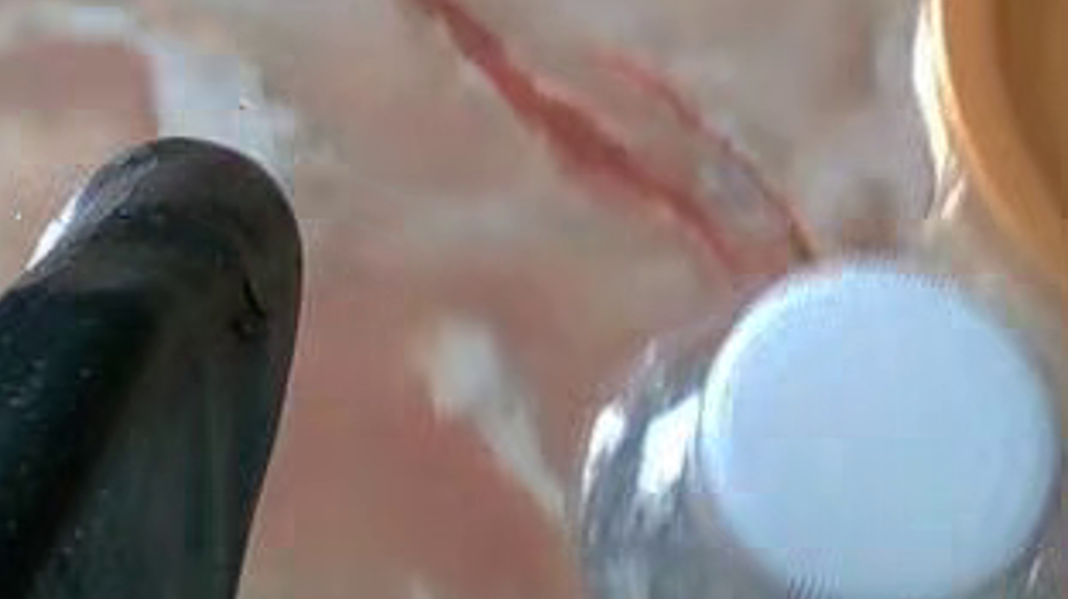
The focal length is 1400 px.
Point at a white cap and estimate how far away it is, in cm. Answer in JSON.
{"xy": [878, 422], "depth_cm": 10.0}
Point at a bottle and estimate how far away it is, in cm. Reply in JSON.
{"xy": [816, 498], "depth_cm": 9.7}
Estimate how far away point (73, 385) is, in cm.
6.8
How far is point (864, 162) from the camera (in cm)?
25.4
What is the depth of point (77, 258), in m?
0.080
